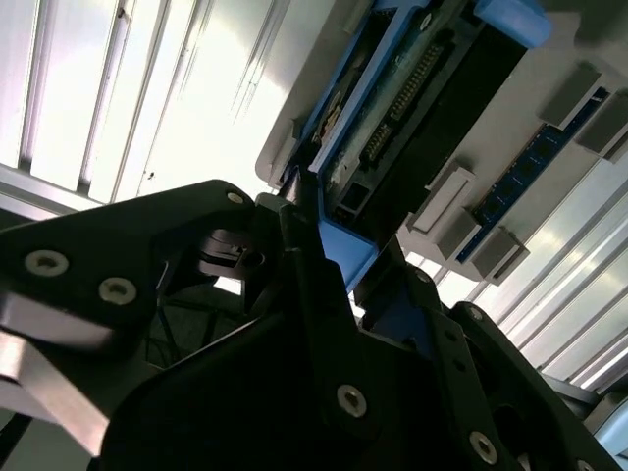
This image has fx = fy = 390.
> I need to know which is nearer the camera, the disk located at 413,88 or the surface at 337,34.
The disk located at 413,88.
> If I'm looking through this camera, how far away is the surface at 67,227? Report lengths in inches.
2.8 in.
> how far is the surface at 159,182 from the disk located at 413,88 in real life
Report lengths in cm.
22.1 cm.
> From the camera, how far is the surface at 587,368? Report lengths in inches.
15.2 in.
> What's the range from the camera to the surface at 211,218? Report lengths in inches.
3.8 in.
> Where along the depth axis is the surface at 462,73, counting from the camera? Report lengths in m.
0.099 m.
